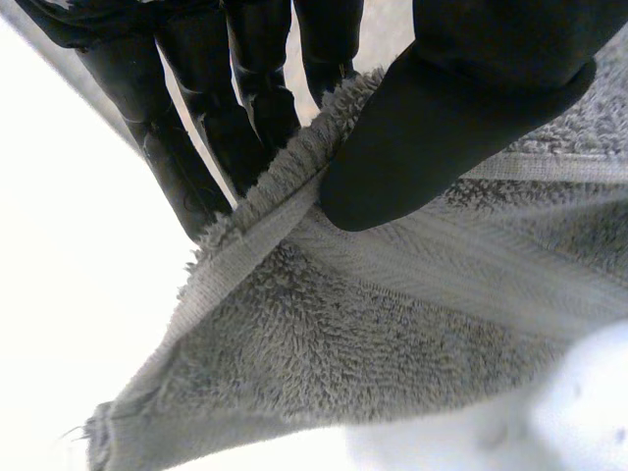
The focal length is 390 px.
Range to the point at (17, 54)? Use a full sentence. The image puts the point at (17, 54) at a depth of 555 millimetres.
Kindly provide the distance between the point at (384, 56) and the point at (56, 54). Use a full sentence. The direct distance between the point at (384, 56) and the point at (56, 54) works out to 511 millimetres.
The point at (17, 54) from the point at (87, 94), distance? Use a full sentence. In the real scene, the point at (17, 54) and the point at (87, 94) are separated by 96 millimetres, point to point.
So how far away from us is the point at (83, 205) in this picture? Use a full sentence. In camera coordinates, the point at (83, 205) has a depth of 598 millimetres.
